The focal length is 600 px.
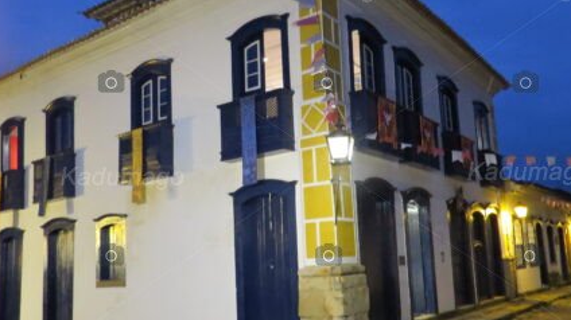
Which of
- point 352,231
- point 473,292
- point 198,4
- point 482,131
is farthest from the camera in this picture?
point 482,131

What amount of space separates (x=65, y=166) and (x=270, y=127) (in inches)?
246

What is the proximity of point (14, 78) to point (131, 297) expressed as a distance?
292 inches

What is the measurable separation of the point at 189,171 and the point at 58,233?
15.4ft

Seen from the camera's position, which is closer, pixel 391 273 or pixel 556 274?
pixel 391 273

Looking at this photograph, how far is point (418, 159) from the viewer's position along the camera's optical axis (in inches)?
503

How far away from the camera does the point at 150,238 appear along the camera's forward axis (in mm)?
12376

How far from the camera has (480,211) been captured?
1646 centimetres

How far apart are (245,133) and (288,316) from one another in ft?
10.7

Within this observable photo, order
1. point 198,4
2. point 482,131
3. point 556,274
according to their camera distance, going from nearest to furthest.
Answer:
1. point 198,4
2. point 482,131
3. point 556,274

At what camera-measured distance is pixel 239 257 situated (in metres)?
10.8

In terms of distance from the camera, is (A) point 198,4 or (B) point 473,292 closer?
(A) point 198,4

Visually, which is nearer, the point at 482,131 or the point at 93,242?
the point at 93,242

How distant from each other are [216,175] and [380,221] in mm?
3236

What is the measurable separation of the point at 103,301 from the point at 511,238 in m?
12.1

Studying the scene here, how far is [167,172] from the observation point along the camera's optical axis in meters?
12.2

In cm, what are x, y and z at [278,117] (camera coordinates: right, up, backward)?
(-12, 74, -1061)

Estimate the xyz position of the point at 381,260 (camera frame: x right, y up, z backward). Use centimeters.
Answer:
(182, -189, -1132)

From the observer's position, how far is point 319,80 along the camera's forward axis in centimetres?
1022

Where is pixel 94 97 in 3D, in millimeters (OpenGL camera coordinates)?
(-4349, 1436, -14186)

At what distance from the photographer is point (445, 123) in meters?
15.4

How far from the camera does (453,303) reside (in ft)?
45.4

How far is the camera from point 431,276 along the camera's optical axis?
1310 cm
